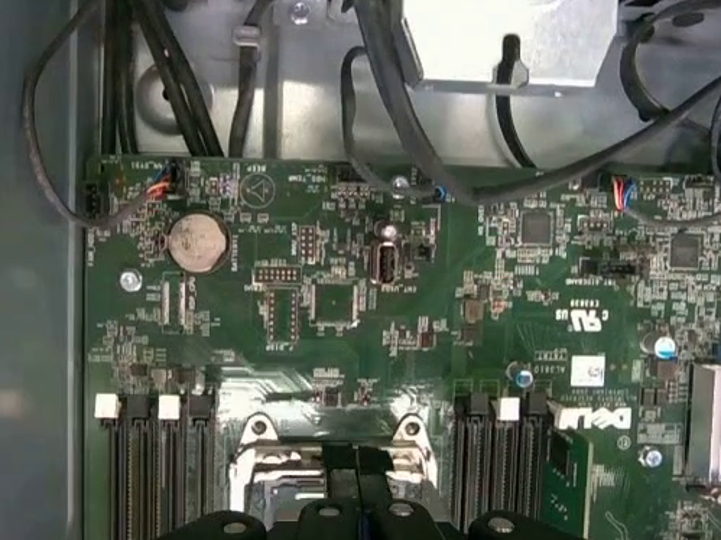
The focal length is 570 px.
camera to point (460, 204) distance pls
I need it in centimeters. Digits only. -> 21.3
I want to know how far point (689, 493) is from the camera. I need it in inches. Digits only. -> 9.2
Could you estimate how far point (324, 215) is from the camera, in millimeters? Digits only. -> 207
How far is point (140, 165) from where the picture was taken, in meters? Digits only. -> 0.197
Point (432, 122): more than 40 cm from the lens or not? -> no
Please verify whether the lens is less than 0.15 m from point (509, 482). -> no
